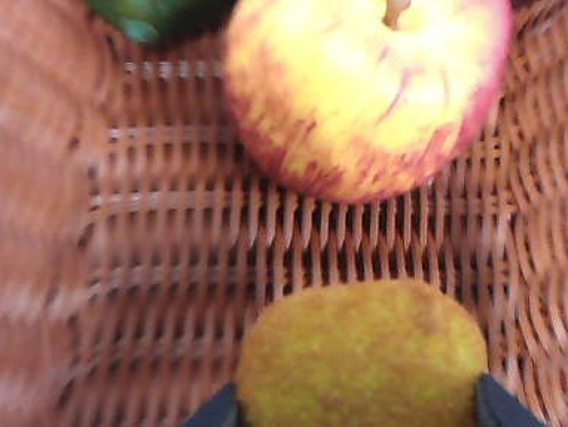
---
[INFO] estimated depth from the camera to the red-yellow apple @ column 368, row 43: 6.0 in.
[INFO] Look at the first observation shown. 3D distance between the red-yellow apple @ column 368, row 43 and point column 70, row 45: 3.7 in.
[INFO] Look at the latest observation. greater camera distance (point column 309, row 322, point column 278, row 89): Point column 278, row 89.
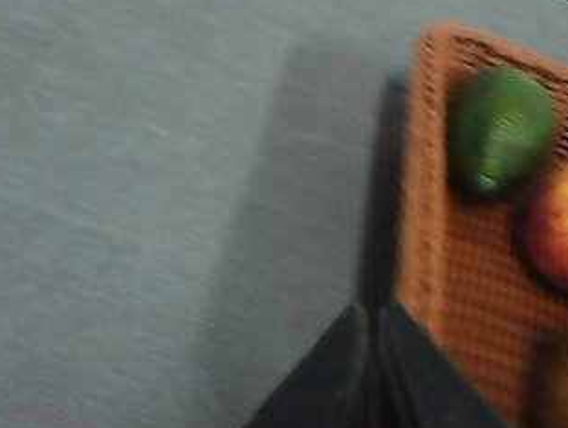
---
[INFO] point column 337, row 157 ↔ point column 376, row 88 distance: 3.3 in.
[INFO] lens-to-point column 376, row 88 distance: 19.5 in.
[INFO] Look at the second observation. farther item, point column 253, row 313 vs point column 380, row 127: Point column 380, row 127.
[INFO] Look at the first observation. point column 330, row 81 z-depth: 6.0 in.
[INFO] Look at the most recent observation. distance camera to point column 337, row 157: 17.0 in.
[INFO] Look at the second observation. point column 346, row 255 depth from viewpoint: 14.9 in.
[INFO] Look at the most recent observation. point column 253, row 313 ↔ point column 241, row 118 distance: 5.0 in.
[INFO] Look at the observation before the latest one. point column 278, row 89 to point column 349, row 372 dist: 3.0 in.
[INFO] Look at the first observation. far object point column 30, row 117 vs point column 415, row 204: Point column 415, row 204.
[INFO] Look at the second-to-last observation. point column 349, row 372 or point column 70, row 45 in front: Point column 349, row 372.
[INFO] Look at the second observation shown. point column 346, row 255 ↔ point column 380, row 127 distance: 4.5 in.
